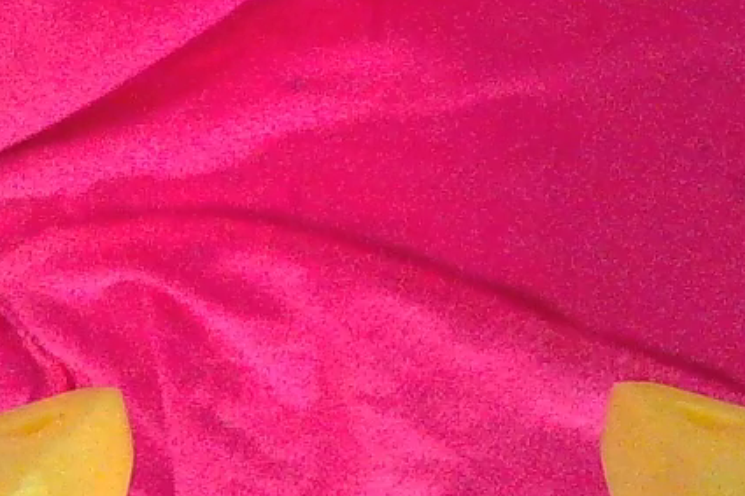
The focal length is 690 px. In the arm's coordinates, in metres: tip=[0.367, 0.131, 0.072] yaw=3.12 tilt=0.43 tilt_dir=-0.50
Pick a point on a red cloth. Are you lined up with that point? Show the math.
Red cloth: at (358, 102)
Where the gripper would land: (468, 259)
Error right in the picture ~ -0.025 m
Error up in the picture ~ 0.031 m
Picture right, in the arm's axes = (cos(yaw), sin(yaw)) = (cos(3.12), sin(3.12)) = (-1.000, 0.022)
Picture up, in the arm's axes = (-sin(yaw), cos(yaw)) = (-0.022, -1.000)
Move = error right * picture right + error up * picture up = -0.025 * (-1.000, 0.022) + 0.031 * (-0.022, -1.000) = (0.024, -0.032) m
Target = tip + move = (0.367, 0.131) + (0.024, -0.032) = (0.391, 0.099) m
Length of the move = sqrt(0.024**2 + (-0.032)**2) = 0.040 m
Lined up (within 0.02 m)? 0.040 >= 0.02, so no
